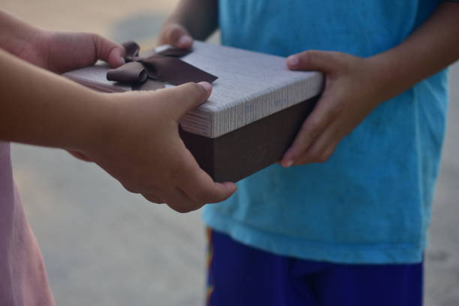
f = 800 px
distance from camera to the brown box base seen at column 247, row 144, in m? 0.662
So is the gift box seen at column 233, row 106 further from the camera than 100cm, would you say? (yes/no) No
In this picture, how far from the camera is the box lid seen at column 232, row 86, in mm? 653
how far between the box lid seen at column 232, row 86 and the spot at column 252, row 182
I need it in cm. 19.6
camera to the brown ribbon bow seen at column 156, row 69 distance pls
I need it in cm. 68.1
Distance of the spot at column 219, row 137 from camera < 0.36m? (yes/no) No
